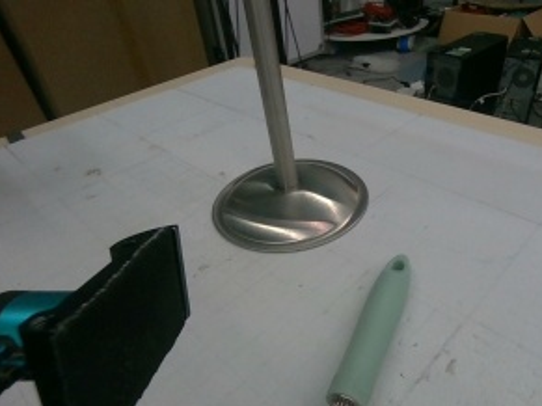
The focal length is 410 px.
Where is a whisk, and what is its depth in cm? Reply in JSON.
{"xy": [349, 392], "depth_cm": 20.4}
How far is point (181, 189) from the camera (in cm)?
41.7
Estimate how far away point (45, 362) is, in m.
0.053
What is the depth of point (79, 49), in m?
1.698
